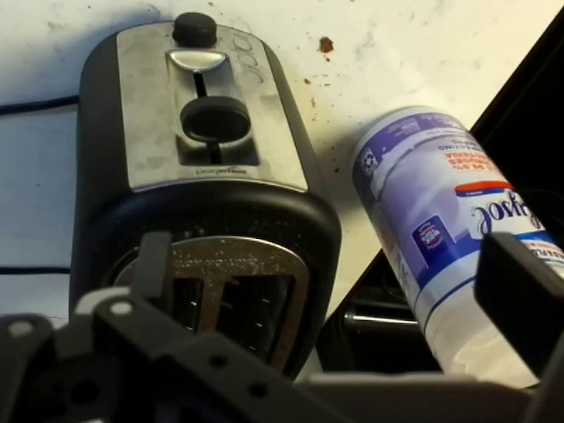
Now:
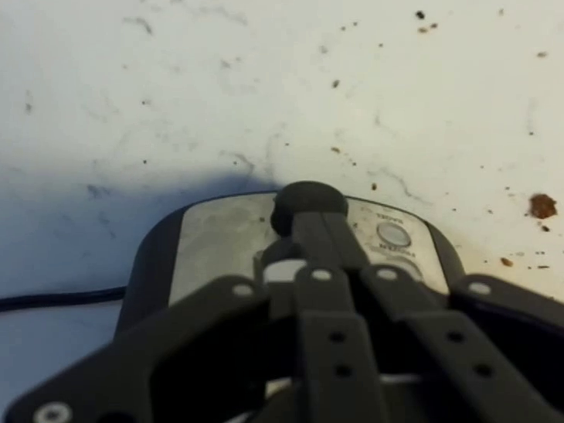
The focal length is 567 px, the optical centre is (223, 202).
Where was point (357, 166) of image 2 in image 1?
[223, 15]
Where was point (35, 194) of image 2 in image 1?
[9, 27]
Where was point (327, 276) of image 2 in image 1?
on the gripper
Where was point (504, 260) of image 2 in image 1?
[306, 80]
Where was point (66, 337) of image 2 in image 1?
[22, 140]
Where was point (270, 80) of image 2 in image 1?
out of view
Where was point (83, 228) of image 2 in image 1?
[42, 54]
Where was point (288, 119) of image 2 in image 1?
out of view
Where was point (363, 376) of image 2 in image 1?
on the gripper
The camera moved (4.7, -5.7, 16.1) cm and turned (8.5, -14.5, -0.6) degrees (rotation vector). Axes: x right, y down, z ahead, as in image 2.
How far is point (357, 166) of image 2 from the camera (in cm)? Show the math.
Same point in image 1: (223, 15)
Lens distortion: small
Corrected for the turn = (223, 15) rotated by (-8.5, 14.5, 0.6) degrees = (369, 101)
Parallax in y = 101 - 166 = -65 px
Pixels from centre = 101 - 202 = -101 px
Depth = (focal length * move down - pixels from centre * move ahead) / parallax = (567 * (-5.7) - (-101) * 16.1) / (-65) = (-3231.9 - (-1626.1)) / (-65) = -1605.8 / (-65) = 24.7 cm
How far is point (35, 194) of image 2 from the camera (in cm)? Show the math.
Same point in image 1: (9, 27)
Lens distortion: small
Corrected for the turn = (9, 27) rotated by (-8.5, 14.5, 0.6) degrees = (167, 122)
Parallax in x = 167 - 35 = 132 px
Pixels from centre = 167 - 223 = -56 px
Depth = (focal length * move right - pixels from centre * move ahead) / parallax = (567 * 4.7 - (-56) * 16.1) / 132 = (2664.9 - (-901.6)) / 132 = 3566.5 / 132 = 27.0 cm
